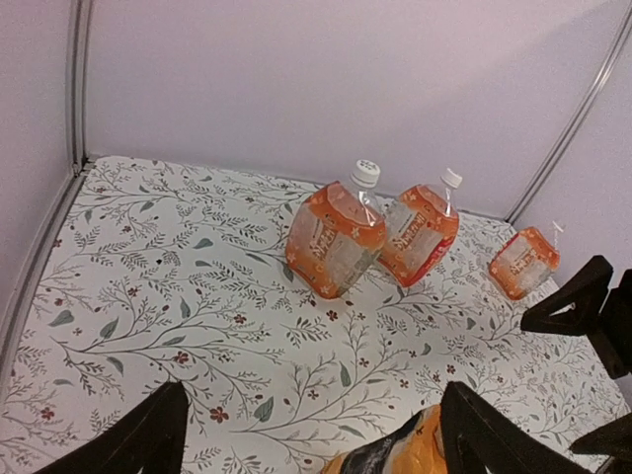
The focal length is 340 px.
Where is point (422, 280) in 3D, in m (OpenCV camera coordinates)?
(0.195, 0.086, 0.575)

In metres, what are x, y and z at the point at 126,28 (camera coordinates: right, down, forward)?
(-0.303, -0.334, 0.422)

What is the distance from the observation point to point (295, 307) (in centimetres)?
44.3

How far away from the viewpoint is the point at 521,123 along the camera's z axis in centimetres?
73.0

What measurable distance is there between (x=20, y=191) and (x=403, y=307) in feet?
1.94

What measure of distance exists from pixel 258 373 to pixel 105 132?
1.672 ft

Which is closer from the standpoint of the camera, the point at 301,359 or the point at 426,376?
the point at 301,359

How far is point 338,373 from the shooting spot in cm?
38.5

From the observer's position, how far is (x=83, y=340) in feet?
0.98

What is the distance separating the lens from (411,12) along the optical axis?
1.657 feet

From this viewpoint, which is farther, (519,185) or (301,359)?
(519,185)

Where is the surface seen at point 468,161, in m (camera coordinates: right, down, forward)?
(0.395, -0.182, 0.782)

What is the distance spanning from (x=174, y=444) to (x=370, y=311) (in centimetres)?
42.1

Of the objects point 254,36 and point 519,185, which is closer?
point 254,36

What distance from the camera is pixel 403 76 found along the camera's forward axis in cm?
59.5

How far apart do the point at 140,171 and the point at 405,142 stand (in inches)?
21.38

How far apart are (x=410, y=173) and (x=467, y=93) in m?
0.23

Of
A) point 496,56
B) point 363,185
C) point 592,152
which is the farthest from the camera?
point 592,152

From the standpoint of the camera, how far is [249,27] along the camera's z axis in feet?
1.57

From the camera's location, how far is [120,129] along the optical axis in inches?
21.23

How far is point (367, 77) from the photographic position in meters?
0.58

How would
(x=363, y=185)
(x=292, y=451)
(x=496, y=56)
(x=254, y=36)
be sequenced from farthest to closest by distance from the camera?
(x=496, y=56), (x=254, y=36), (x=363, y=185), (x=292, y=451)

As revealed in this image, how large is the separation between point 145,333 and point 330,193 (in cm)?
27.3
